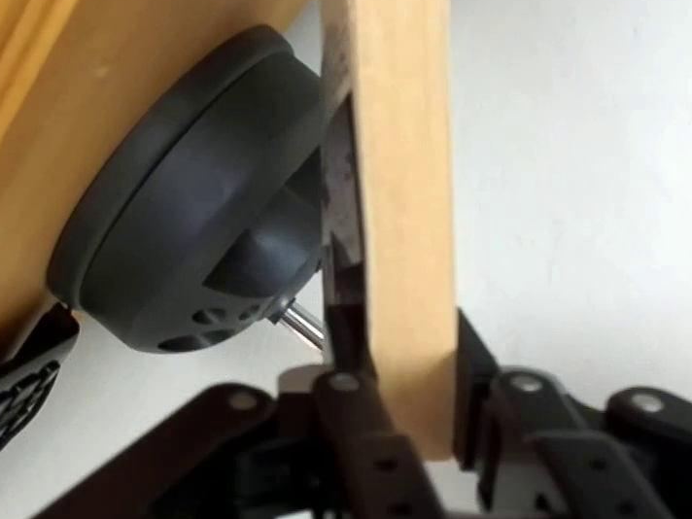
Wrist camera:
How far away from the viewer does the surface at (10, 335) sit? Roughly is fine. 316 mm.
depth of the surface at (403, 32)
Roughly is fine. 138 mm.
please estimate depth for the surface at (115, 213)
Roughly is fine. 278 mm.
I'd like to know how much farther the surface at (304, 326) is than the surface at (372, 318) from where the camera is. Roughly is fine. 246 mm.
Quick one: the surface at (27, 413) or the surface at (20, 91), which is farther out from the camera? The surface at (27, 413).
